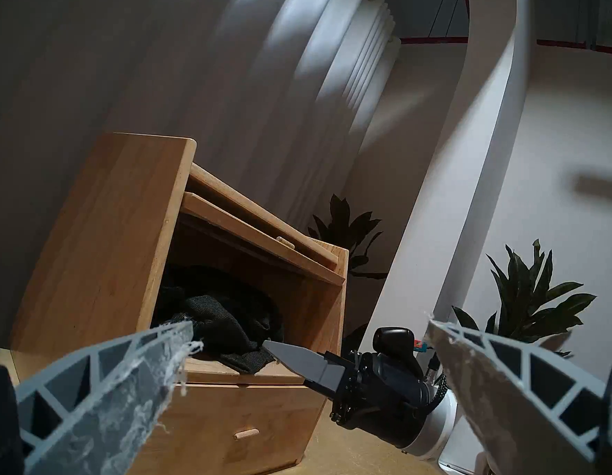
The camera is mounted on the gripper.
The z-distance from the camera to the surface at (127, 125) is 1.05 m.
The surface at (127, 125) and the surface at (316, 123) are 1.01 m apart.
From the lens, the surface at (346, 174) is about 2.15 m away.
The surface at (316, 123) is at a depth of 1.79 m.
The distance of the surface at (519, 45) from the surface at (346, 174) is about 1.17 m.
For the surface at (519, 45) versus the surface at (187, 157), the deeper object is the surface at (519, 45).
